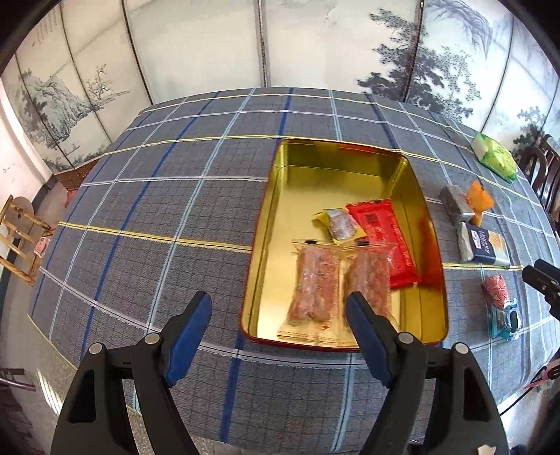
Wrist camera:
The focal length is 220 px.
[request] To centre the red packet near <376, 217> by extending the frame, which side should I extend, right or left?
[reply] right
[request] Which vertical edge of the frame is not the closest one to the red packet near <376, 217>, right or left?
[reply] left
